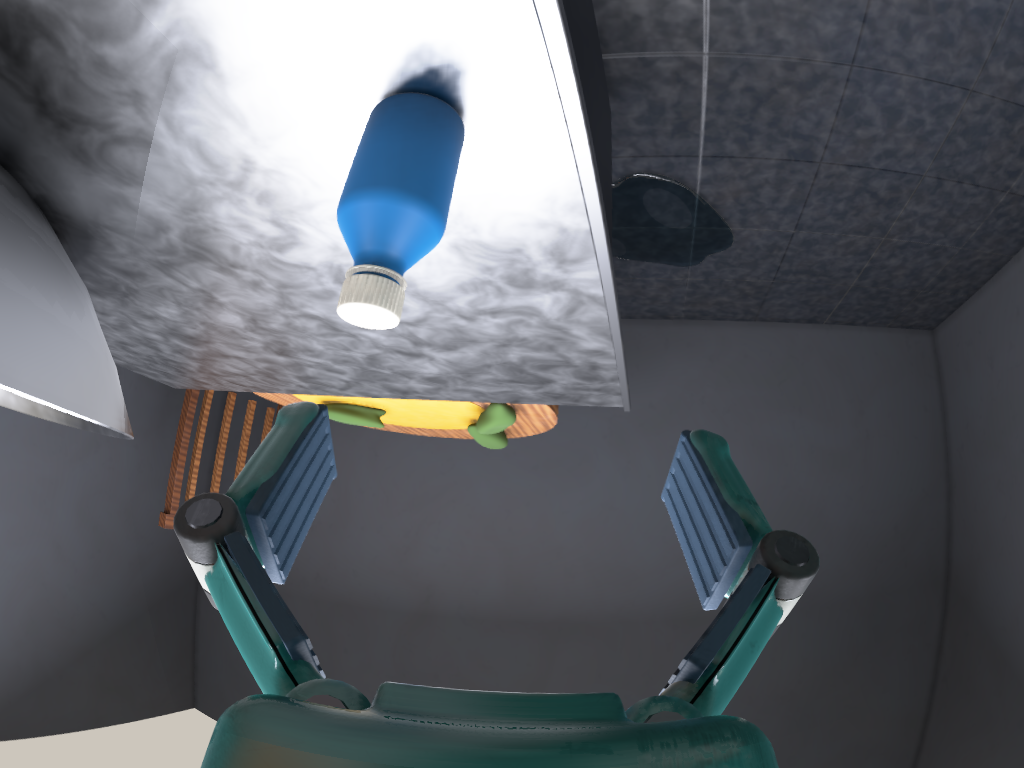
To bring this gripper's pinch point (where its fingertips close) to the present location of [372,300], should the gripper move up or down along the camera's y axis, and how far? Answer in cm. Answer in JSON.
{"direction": "up", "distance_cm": 5.8}

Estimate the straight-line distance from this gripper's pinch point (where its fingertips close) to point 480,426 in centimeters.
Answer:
110.6

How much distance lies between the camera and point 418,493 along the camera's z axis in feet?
7.602

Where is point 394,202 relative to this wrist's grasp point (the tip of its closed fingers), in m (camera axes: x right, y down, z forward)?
(-0.054, -0.106, 0.087)

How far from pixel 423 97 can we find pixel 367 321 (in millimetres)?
130

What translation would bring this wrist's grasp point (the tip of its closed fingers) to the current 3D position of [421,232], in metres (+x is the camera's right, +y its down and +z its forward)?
(-0.043, -0.094, 0.100)

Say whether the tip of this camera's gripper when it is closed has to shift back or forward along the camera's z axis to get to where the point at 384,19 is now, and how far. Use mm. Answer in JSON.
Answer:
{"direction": "forward", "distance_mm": 58}

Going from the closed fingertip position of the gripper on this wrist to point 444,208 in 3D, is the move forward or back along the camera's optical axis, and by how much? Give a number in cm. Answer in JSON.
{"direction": "forward", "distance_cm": 10.9}

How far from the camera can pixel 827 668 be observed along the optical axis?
1592 mm

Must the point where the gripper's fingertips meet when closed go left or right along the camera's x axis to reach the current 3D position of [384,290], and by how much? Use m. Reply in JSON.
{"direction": "left", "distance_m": 0.057}

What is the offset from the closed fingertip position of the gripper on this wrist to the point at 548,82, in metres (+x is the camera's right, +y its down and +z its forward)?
(0.022, -0.180, 0.095)

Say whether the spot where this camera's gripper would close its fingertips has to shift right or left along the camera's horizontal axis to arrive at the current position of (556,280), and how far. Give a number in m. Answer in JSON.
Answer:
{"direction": "right", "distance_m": 0.044}

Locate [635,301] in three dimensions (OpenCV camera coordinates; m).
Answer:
(0.545, -0.364, 2.116)

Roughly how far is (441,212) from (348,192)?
0.049 metres

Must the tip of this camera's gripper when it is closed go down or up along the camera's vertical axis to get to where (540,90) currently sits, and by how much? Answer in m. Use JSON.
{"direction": "up", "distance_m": 0.179}

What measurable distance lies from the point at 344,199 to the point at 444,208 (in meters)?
0.052

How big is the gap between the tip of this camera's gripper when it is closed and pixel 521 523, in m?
2.105

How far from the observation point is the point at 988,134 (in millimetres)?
758

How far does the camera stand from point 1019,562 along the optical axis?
3.414 ft

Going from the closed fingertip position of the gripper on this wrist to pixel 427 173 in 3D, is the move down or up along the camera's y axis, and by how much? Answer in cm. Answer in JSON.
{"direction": "up", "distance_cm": 12.6}
